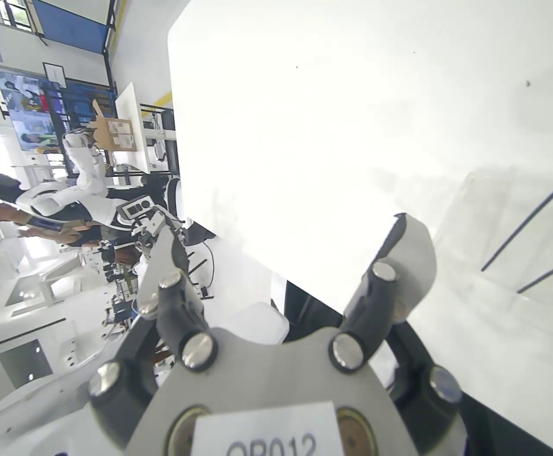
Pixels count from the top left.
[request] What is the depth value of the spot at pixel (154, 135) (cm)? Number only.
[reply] 160.3
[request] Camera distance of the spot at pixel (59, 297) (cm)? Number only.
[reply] 352.6
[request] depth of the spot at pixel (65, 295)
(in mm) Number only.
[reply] 3583
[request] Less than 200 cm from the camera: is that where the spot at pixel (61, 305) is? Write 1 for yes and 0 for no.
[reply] 0
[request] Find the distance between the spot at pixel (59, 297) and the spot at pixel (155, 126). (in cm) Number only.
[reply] 377.9
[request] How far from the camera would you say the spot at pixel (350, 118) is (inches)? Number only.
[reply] 9.5
